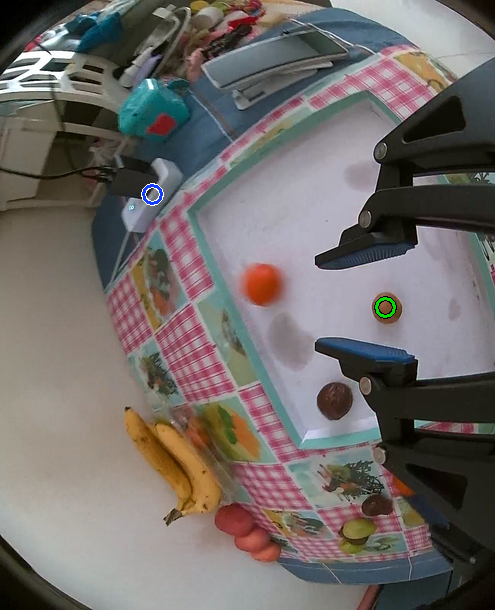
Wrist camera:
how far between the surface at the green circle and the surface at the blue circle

30.6cm

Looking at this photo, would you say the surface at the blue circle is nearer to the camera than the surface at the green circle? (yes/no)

no

